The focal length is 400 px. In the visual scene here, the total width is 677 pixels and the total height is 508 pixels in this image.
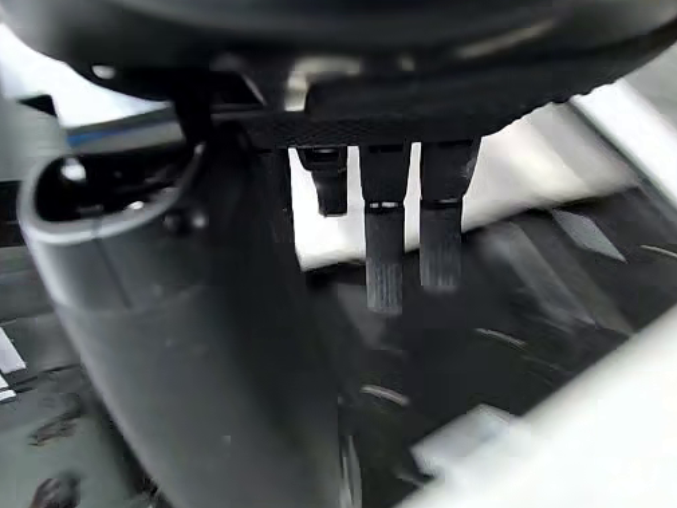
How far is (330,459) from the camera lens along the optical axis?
0.262 feet

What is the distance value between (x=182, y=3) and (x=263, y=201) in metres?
0.028

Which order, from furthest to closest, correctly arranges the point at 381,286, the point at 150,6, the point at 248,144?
the point at 381,286
the point at 248,144
the point at 150,6

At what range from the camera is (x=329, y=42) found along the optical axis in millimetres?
47

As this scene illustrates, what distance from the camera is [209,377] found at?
0.058 metres

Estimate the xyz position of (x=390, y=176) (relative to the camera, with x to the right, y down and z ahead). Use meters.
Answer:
(0.018, -0.027, 0.142)

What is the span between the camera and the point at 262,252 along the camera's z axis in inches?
2.42

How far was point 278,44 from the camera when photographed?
4.7 centimetres

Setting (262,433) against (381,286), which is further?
(381,286)

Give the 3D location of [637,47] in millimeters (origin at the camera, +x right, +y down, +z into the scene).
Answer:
(38, -26, 51)

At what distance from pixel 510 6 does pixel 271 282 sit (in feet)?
0.152

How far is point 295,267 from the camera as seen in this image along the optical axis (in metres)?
0.072

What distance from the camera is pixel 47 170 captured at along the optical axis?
0.053 metres

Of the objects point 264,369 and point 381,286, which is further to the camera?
point 381,286

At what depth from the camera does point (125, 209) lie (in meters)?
0.050

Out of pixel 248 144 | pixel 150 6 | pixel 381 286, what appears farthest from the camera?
pixel 381 286

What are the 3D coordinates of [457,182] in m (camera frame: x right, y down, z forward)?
(0.038, -0.023, 0.131)

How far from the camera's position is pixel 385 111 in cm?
6.1

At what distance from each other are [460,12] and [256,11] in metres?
0.022

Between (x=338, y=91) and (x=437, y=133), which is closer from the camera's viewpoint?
(x=338, y=91)

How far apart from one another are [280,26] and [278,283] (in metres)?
0.035
